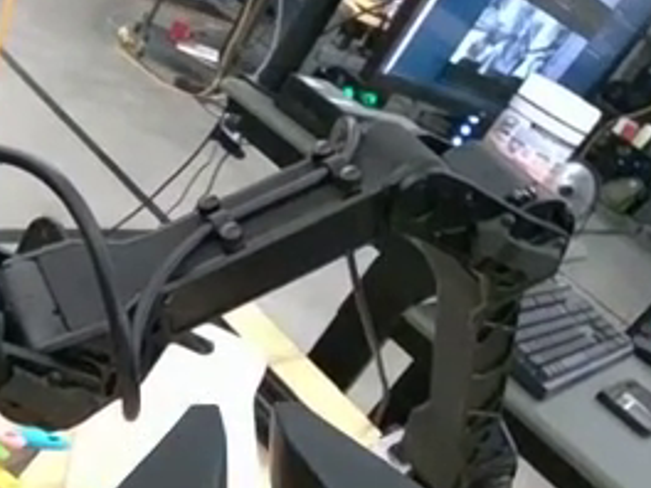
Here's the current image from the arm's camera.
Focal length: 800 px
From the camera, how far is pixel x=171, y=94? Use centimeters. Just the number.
455.1

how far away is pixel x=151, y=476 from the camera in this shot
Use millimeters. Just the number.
79

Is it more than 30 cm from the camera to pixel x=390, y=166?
yep

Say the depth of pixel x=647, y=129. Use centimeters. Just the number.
482.6

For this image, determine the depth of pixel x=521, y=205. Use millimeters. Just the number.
438

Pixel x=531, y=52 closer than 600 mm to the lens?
nope

